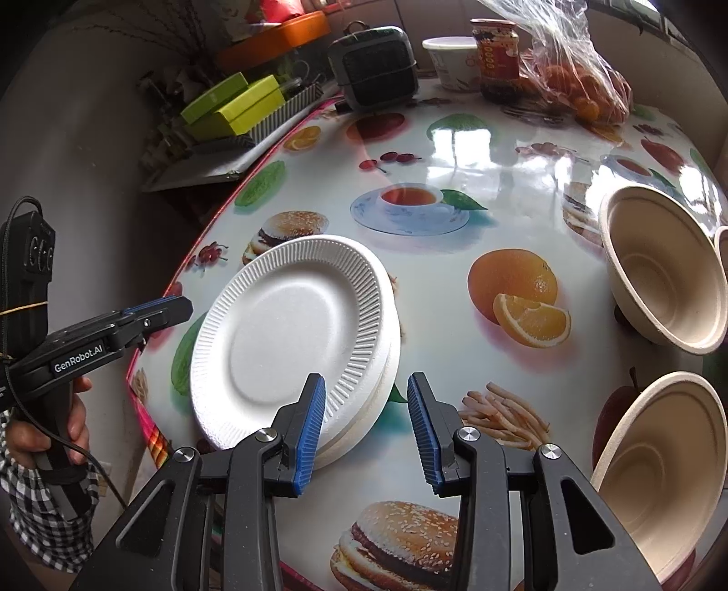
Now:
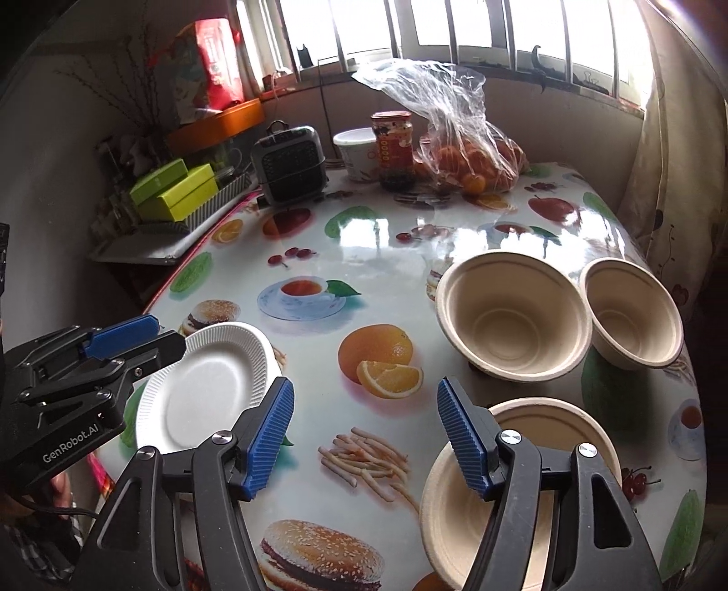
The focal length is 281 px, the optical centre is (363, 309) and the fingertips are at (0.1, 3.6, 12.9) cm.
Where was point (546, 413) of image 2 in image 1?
[693, 392]
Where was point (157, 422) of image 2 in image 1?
[218, 365]
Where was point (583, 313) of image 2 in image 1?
[721, 282]
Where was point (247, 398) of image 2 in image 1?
[349, 333]
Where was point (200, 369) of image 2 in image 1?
[277, 296]
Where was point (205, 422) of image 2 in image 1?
[284, 366]
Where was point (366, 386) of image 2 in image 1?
[505, 328]
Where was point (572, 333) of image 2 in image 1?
[710, 302]
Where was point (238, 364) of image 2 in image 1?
[332, 289]
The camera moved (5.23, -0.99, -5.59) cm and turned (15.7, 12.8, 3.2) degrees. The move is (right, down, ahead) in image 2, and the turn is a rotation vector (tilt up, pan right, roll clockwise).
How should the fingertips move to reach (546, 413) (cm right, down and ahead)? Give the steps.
Match in image 1: (693, 392)
Lens distortion: too large to triangulate
Estimated depth ≈ 14.2 cm
Right of the camera ≈ 11.7 cm
Down from the camera ≈ 6.6 cm
Offset = (right, down, depth) - fingertips = (11.7, 6.6, 14.2) - (0.1, 3.6, 12.9) = (11.6, 3.0, 1.3) cm
Is that point where the fingertips would close? no
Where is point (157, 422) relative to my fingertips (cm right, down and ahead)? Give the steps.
Match in image 1: (218, 365)
Lens distortion: too large to triangulate
Estimated depth ≈ 20.7 cm
Right of the camera ≈ -20.5 cm
Down from the camera ≈ 11.2 cm
Offset = (right, down, depth) - fingertips = (-20.5, 11.2, 20.7) - (0.1, 3.6, 12.9) = (-20.6, 7.6, 7.8) cm
Is that point where the fingertips would close? no
